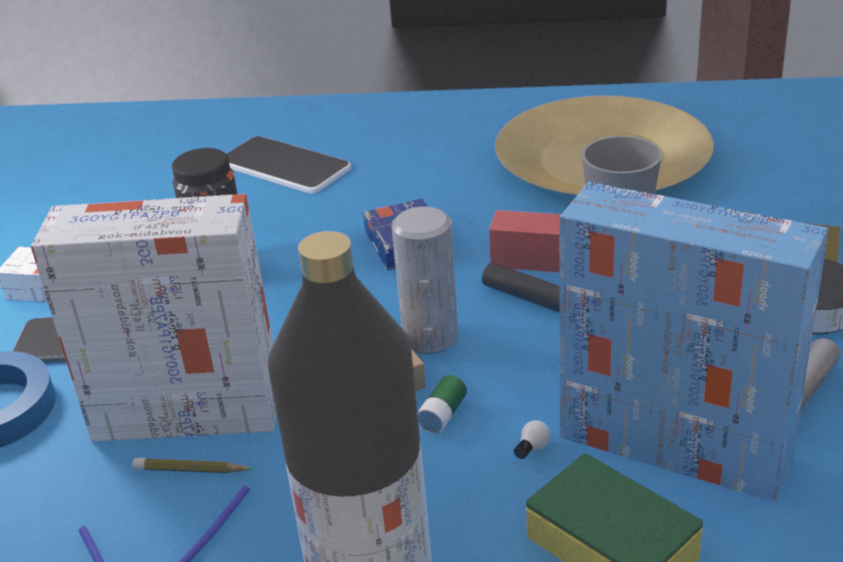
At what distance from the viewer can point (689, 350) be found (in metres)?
0.840

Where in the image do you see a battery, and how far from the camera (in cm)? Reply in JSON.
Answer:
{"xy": [442, 404], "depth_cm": 96.5}

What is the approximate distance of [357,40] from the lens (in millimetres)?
3520

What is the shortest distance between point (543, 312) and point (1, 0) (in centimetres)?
353.9

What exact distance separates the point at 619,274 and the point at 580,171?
50.6cm

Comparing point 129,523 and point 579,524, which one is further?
point 129,523

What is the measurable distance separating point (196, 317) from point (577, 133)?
649 millimetres

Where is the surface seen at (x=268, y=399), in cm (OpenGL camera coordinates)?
(-13.1, -10.2, -96.9)

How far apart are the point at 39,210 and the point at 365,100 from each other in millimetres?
453

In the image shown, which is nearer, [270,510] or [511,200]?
[270,510]

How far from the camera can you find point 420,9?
3545mm

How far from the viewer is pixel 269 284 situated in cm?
118.0

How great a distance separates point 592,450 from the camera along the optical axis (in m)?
0.940

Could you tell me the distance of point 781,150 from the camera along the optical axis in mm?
1340

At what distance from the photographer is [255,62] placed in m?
3.432

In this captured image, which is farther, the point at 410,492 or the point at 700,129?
the point at 700,129

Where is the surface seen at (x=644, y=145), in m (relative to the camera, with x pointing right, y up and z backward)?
(0.227, 0.138, -1.155)

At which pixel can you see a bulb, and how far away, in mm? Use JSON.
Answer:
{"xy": [532, 438], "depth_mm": 930}

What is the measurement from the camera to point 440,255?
3.289ft
